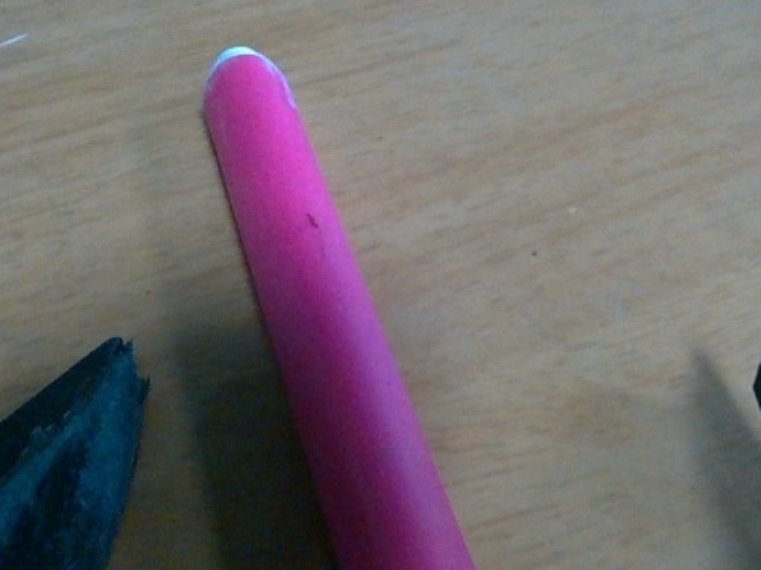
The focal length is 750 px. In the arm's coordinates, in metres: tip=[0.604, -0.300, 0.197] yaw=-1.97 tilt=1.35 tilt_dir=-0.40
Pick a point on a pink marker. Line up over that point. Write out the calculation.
Pink marker: at (334, 366)
Spot straight below the gripper: (426, 415)
Error right in the image ≈ -0.014 m
Error up in the image ≈ -0.001 m
Image right, in the arm's axes = (cos(yaw), sin(yaw)) = (cos(-1.97), sin(-1.97)) = (-0.389, -0.921)
Image up, in the arm's axes = (-sin(yaw), cos(yaw)) = (0.921, -0.389)
Move = error right * image right + error up * image up = -0.014 * (-0.389, -0.921) + (-0.001) * (0.921, -0.389) = (0.005, 0.013) m
Target = tip + move = (0.604, -0.300) + (0.005, 0.013) = (0.609, -0.287) m
Length of the move = sqrt(0.005^2 + 0.013^2) = 0.014 m
Lined up before moving (within 0.02 m)? 0.014 < 0.02, so yes
